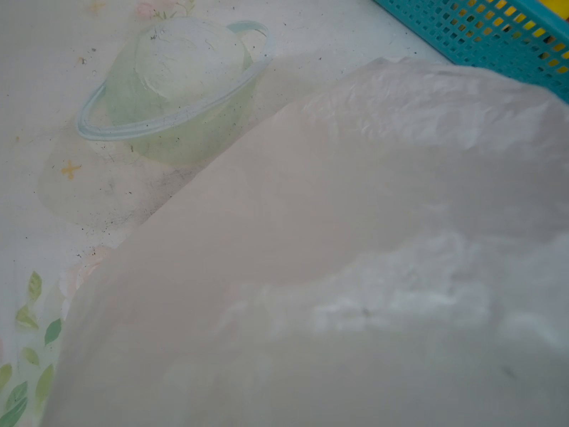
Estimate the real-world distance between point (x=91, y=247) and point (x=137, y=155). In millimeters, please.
118
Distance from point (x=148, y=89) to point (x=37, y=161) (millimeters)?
165
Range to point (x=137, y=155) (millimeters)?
282
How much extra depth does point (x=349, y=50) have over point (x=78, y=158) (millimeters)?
53
